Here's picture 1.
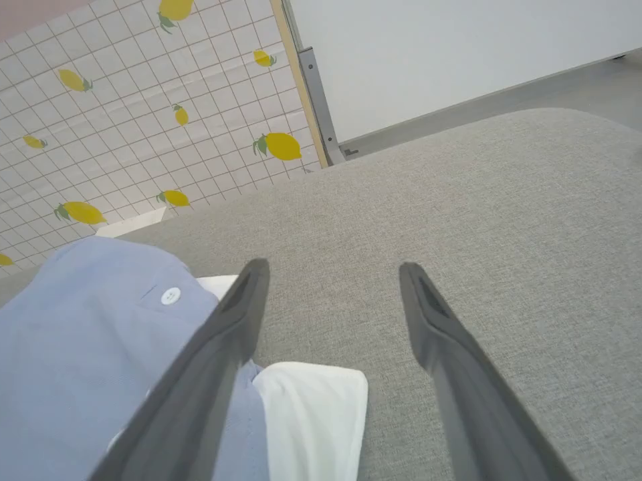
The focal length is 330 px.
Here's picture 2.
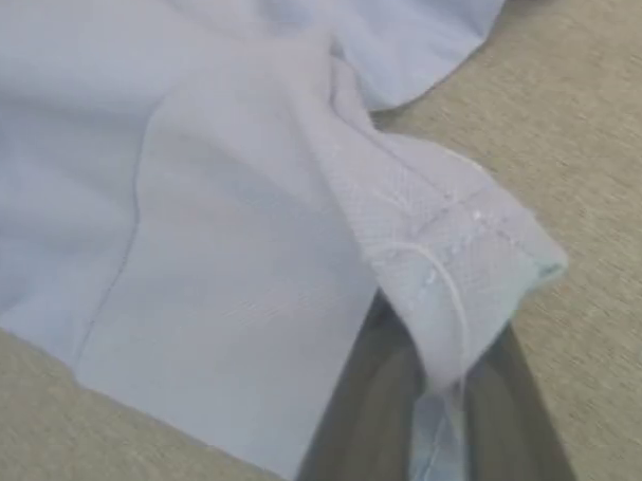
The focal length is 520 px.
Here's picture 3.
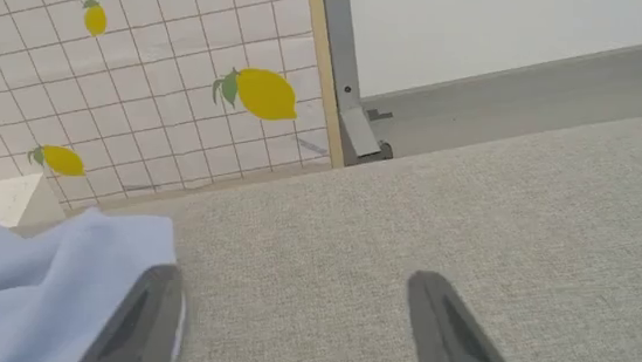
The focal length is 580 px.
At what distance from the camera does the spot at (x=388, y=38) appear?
37.2 inches

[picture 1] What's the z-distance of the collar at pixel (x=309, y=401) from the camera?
6.9 inches

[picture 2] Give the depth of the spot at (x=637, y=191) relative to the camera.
6.5 inches

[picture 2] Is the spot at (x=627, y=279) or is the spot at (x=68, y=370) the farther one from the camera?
the spot at (x=68, y=370)

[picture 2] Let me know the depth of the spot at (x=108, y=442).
7.5 inches

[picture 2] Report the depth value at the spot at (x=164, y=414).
7.4 inches

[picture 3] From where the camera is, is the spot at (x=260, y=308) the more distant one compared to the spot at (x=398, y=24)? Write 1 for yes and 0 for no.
0

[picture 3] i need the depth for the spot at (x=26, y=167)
32.1 inches

